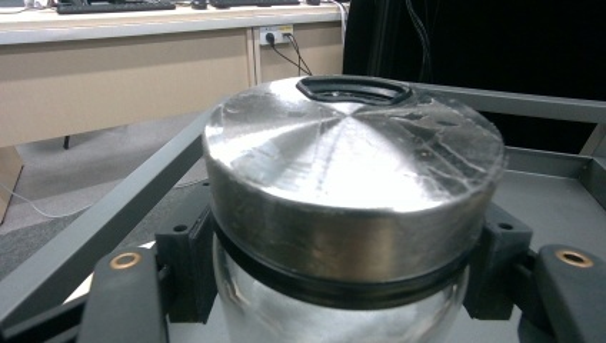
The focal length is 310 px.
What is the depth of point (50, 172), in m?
1.498
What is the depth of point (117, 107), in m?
1.311
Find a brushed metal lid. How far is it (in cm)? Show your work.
Pixel: (355, 179)
Endpoints: (210, 180), (496, 180)
Size in the image = 496 - 210 = 286 px
Actual size ≈ 5.3 cm
Distance = focal length * actual size / size in the image = 310 * 5.3 / 286 = 5.7 cm
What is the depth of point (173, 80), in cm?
136.5
